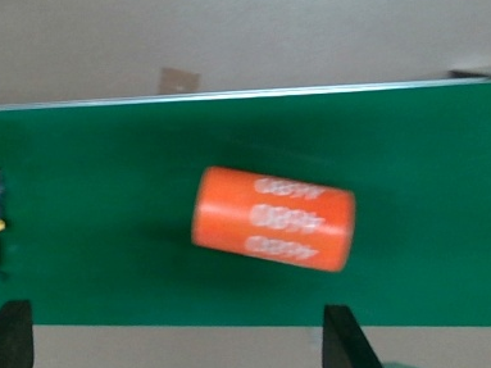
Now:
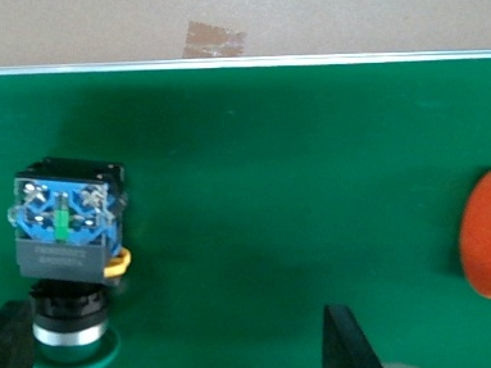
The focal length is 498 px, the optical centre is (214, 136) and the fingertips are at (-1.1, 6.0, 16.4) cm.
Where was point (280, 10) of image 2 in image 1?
[222, 58]
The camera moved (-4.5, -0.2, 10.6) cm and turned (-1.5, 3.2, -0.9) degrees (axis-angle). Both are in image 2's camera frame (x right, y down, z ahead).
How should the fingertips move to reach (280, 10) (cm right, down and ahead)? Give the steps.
Same point in image 1: (222, 58)
Lens distortion: small
Corrected for the turn = (222, 58) rotated by (1.5, -3.2, 0.9) degrees = (195, 44)
Shift in x = 195 − 280 = -85 px
Pixels from centre = 195 − 214 = -19 px
Depth = (focal length × move right − pixels from centre × move ahead) ÷ shift = (498 × (-4.5) − (-19) × 10.6) ÷ (-85) = (-2241 − (-201.4)) ÷ (-85) = -2039.6 ÷ (-85) = 24.0 cm
Right of the camera = (x − centre x) × depth ÷ focal length = (280 − 214) × 24.0 ÷ 498 = 3.2 cm
Down from the camera = (y − centre y) × depth ÷ focal length = (10 − 136) × 24.0 ÷ 498 = -6.1 cm
Offset = (right, down, depth) − fingertips = (3.2, -6.1, 24.0) − (-1.1, 6.0, 16.4) = (4.3, -12.1, 7.6) cm
Between the fingers? no
